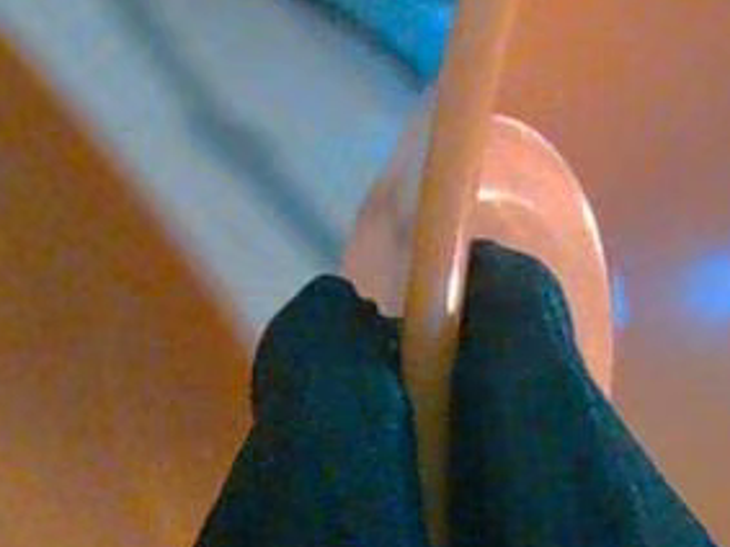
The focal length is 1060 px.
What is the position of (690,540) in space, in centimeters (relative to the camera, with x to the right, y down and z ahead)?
(2.0, 1.6, 6.5)

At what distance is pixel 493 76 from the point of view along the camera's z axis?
3.24 inches

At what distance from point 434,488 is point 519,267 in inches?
0.80

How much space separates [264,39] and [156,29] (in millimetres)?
70

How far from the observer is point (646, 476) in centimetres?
6.8

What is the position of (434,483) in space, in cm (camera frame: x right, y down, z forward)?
(0.5, 1.5, 7.7)

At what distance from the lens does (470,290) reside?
0.08 meters

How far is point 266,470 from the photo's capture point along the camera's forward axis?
0.07 meters

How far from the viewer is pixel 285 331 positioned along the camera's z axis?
8.1 centimetres

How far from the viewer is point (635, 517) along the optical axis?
0.213 ft

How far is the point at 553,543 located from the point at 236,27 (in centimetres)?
37.4

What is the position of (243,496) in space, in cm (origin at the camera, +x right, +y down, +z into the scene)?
(-0.8, 1.5, 6.8)

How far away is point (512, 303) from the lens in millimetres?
81

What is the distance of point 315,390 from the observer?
0.238ft

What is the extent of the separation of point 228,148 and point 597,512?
29.5 centimetres

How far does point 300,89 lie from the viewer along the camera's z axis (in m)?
0.42

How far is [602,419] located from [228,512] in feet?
0.08

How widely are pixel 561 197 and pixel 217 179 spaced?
16.7 cm
